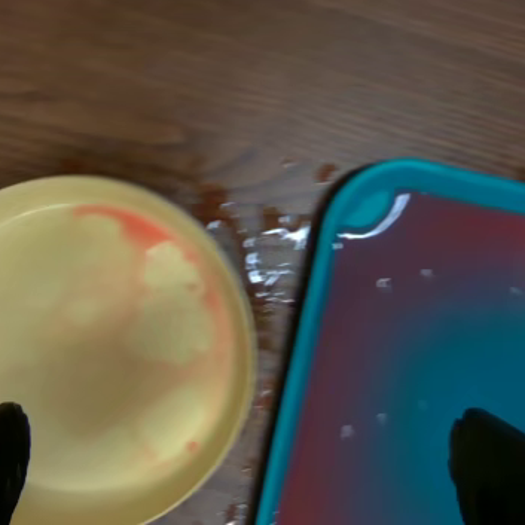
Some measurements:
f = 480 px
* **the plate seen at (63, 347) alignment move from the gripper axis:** 10.1cm left, then 9.2cm down.
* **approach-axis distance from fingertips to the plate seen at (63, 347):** 15.1cm.
